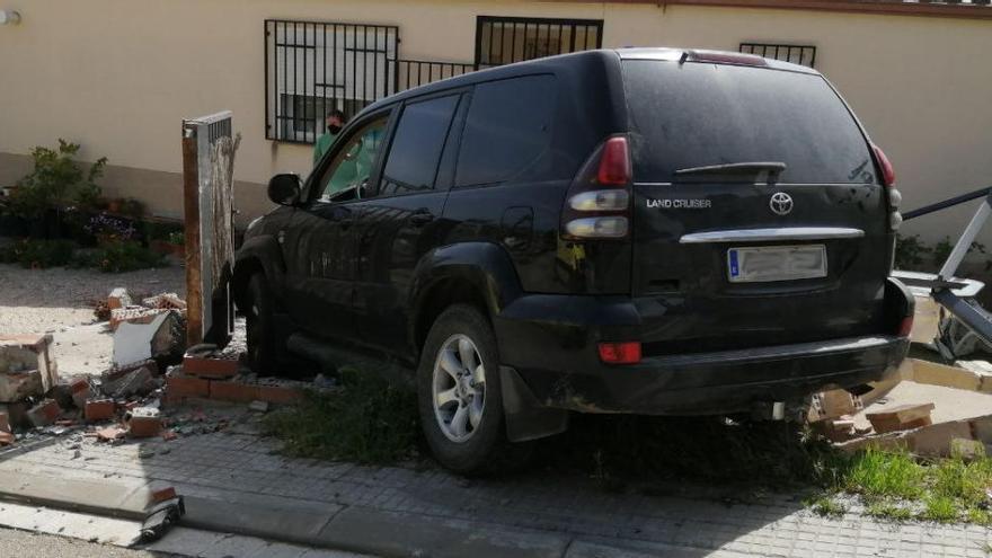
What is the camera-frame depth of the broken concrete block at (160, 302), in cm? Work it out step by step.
Edge pixels: (141, 301), (186, 304)
Physical span parallel to the image plane ≈ 36.2 cm
Apparent span = √((186 - 141)² + (304 - 301)²) = 45 px
Focal length ≈ 1010 px
Distance = focal length · physical span / apparent span = 1010 · 36.2 / 45 = 812.5 cm
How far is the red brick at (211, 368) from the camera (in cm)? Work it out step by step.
Edge pixels: (181, 366), (240, 368)
Physical span parallel to the image plane ≈ 36.0 cm
Apparent span = √((240 - 181)² + (368 - 366)²) = 59 px
Distance = focal length · physical span / apparent span = 1010 · 36.0 / 59 = 616.3 cm
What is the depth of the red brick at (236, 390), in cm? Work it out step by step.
Edge pixels: (209, 389), (258, 395)
Physical span parallel to the image plane ≈ 30.1 cm
Apparent span = √((258 - 209)² + (395 - 389)²) = 49 px
Distance = focal length · physical span / apparent span = 1010 · 30.1 / 49 = 620.4 cm
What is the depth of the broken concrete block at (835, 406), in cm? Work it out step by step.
Edge pixels: (818, 402), (857, 402)
Physical span parallel to the image plane ≈ 19.8 cm
Apparent span = 857 - 818 = 39 px
Distance = focal length · physical span / apparent span = 1010 · 19.8 / 39 = 512.8 cm
